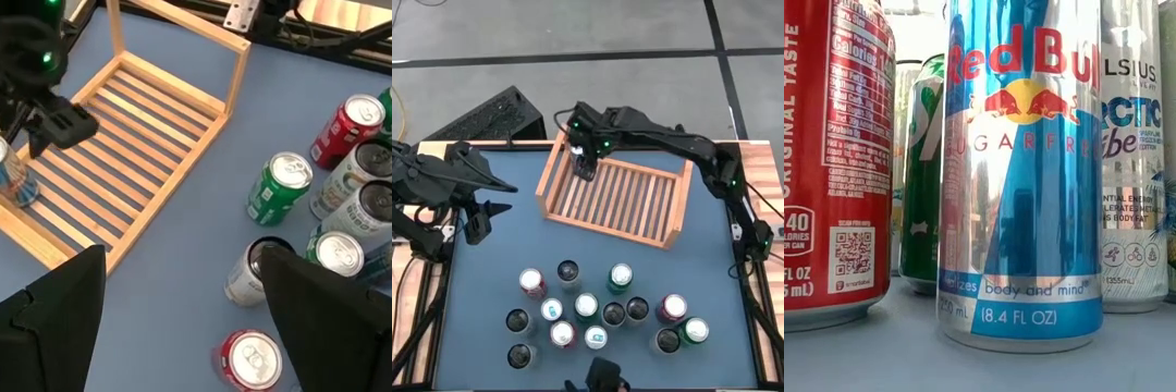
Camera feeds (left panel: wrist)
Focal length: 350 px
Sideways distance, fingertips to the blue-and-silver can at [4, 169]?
Approximately 204 millimetres left.
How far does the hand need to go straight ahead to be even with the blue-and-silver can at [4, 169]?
Around 352 millimetres forward.
